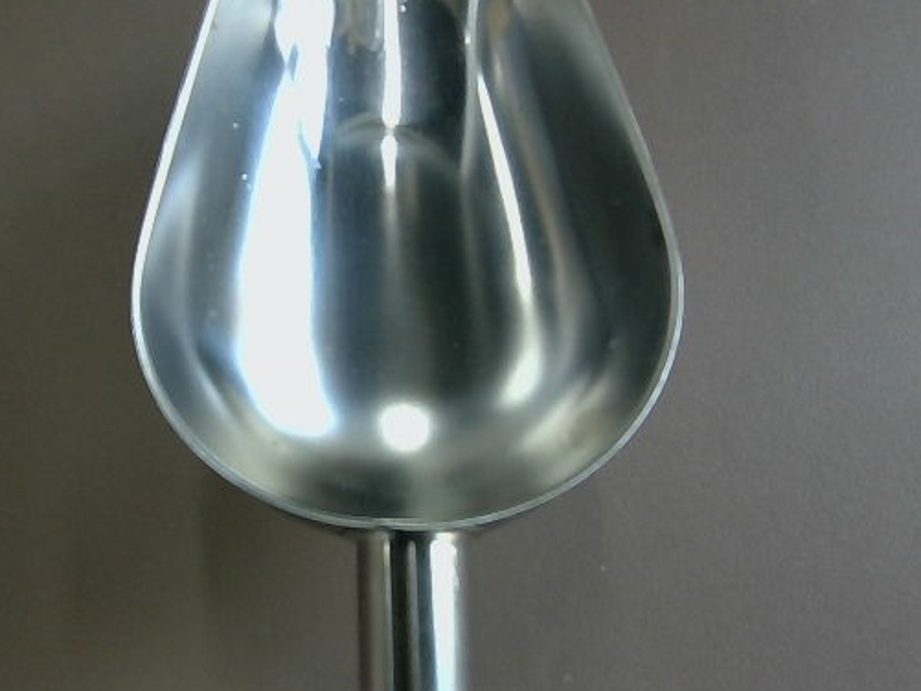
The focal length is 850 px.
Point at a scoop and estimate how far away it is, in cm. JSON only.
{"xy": [453, 118], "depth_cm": 19.3}
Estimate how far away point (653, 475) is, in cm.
20.4
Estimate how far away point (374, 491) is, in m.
0.16
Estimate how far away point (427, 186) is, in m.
0.19
